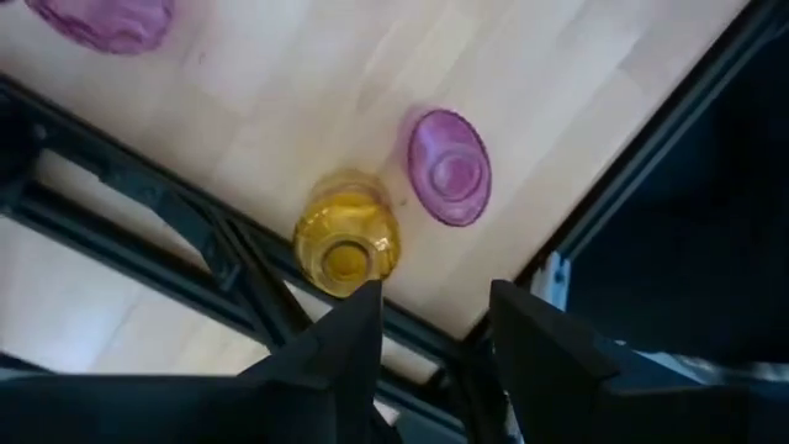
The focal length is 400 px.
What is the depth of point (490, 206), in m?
0.31
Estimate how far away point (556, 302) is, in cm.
30.0
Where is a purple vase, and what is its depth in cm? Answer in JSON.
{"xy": [105, 19], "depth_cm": 20.5}
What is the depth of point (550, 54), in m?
0.27
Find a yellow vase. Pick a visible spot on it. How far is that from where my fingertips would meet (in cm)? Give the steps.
Where the fingertips would meet: pixel (435, 296), depth ≈ 11.0 cm
Yellow vase: pixel (347, 232), depth ≈ 20.8 cm
Forward = object depth - fingertip depth = 20.8 - 11.0 = 9.8 cm
Right of the fingertips ≈ -3.7 cm
Down from the fingertips ≈ -1.6 cm
Distance = sqrt(forward^2 + right^2 + down^2) = sqrt(9.8^2 + (-3.7)^2 + (-1.6)^2) = 10.6 cm
